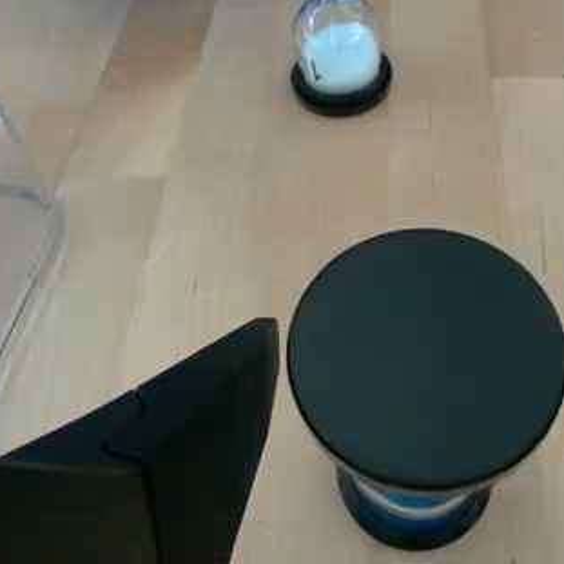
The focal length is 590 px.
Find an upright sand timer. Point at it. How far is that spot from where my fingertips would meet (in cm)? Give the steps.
Where the fingertips would meet: pixel (418, 346), depth: about 11.0 cm
Upright sand timer: pixel (427, 372), depth: about 10.2 cm
Forward = object depth - fingertip depth = 10.2 - 11.0 = -0.8 cm
Right of the fingertips: about 0.1 cm
Down from the fingertips: about 0.3 cm
Distance = sqrt(forward^2 + right^2 + down^2) = sqrt((-0.8)^2 + 0.1^2 + 0.3^2) = 0.9 cm
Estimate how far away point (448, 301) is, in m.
0.108
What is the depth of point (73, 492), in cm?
4.6
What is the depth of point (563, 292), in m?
0.209
